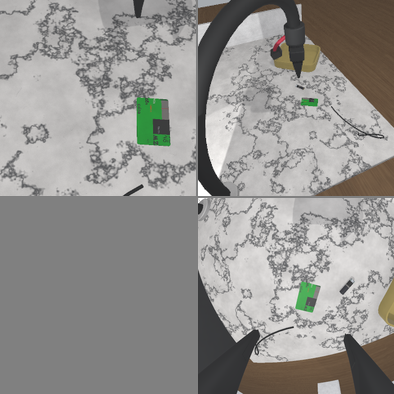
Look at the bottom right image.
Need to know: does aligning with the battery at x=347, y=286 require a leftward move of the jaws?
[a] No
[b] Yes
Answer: [a] No
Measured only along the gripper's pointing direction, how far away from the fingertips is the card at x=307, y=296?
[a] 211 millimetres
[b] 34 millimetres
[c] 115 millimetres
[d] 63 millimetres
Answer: [a] 211 millimetres
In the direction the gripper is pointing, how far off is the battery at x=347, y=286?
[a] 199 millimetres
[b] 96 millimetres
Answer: [a] 199 millimetres
